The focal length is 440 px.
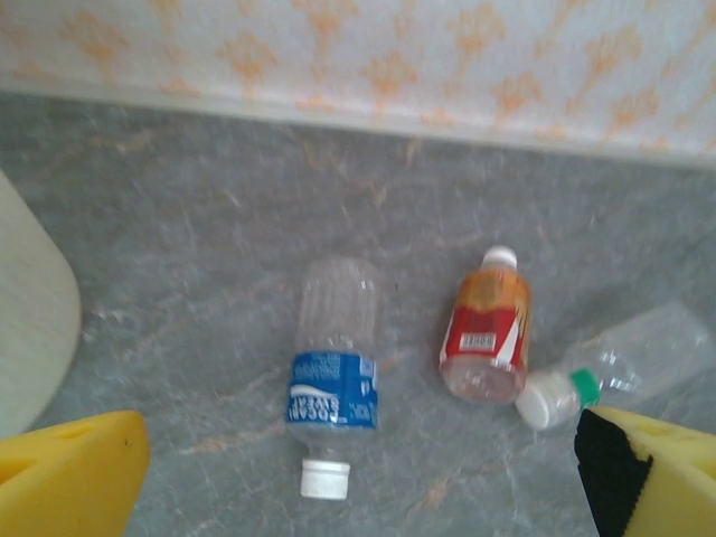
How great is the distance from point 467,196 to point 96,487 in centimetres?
41.6

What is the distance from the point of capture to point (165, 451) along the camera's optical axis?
303mm

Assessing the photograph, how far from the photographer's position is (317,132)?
449 millimetres

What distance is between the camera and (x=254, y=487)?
0.30 metres

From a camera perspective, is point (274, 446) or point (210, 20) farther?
point (210, 20)

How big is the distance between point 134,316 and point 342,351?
0.17 meters

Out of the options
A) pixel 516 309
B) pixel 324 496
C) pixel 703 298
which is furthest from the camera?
pixel 703 298

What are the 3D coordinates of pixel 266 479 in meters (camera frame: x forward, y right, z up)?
(0.306, -0.060, -0.147)

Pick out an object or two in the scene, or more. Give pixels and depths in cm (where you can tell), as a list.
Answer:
- red label [487,336]: 31.0 cm
- green neck ring [585,387]

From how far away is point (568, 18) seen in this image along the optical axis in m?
0.40

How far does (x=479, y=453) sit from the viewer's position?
33.7cm

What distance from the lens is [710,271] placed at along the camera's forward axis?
1.494 feet

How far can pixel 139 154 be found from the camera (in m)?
0.40

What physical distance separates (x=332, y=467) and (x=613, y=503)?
218 millimetres

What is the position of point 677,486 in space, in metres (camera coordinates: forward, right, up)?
(0.064, 0.048, -0.032)

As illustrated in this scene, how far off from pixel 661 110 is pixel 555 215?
195 millimetres

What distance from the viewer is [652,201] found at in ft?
1.59

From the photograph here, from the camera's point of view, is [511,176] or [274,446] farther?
[511,176]
